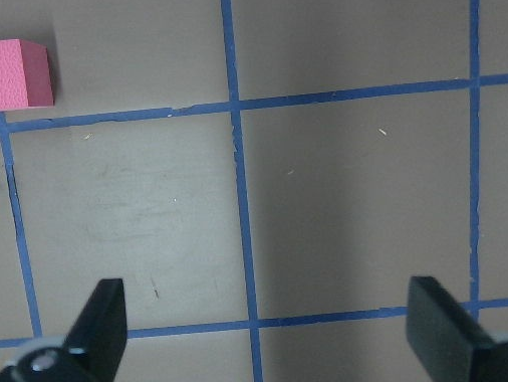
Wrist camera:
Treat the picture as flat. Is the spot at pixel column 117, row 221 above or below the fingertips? The spot at pixel column 117, row 221 appears above the fingertips in the picture.
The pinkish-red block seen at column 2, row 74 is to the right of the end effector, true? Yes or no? no
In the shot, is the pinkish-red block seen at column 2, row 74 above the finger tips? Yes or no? Yes.
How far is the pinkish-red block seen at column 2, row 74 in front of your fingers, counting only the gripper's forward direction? Something like 26.8 centimetres.
